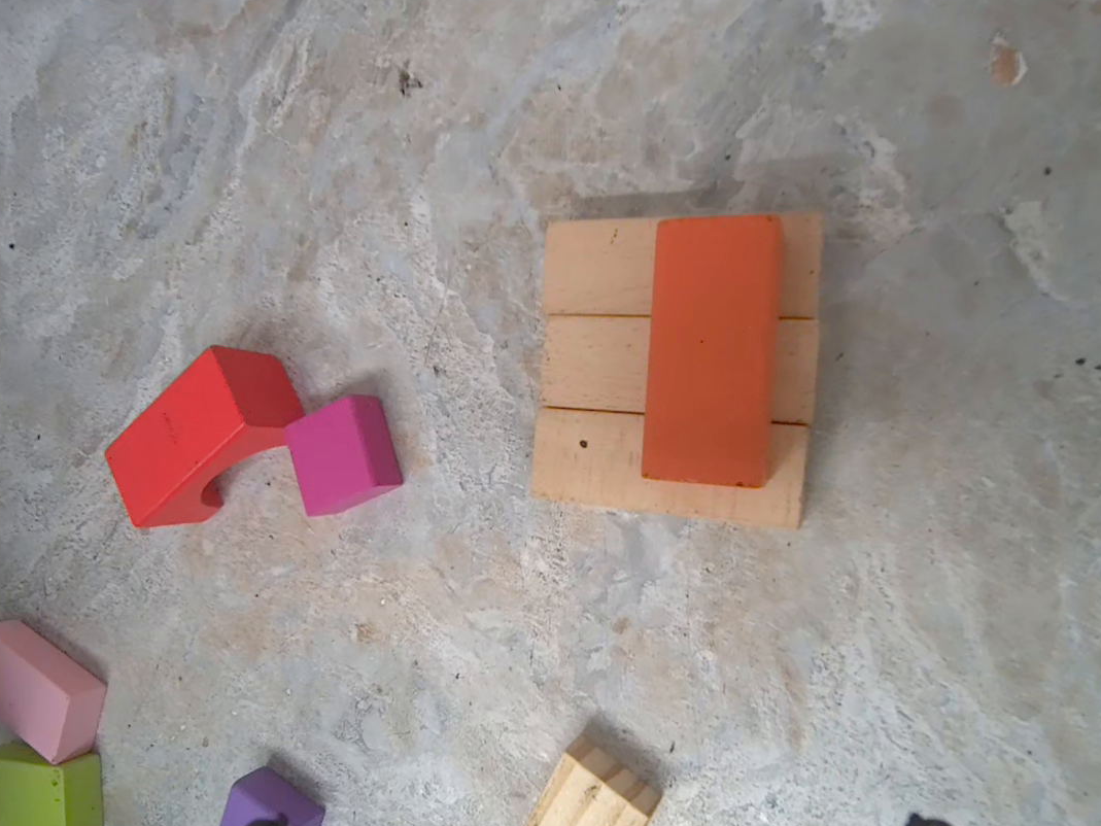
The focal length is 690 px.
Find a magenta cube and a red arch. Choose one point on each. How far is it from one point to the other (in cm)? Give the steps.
Magenta cube: pixel (342, 451), depth ~ 22.3 cm
Red arch: pixel (185, 431), depth ~ 22.7 cm
Difference across the image ~ 5.3 cm
Depth difference = 22.7 - 22.3 = 0.4 cm
Distance = sqrt(difference across the image**2 + depth difference**2) = sqrt(5.3**2 + 0.4**2) = 5.3 cm
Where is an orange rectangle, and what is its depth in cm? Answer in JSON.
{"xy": [708, 351], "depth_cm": 16.7}
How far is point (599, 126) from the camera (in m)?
0.207
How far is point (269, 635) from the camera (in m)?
0.254
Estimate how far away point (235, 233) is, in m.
0.258
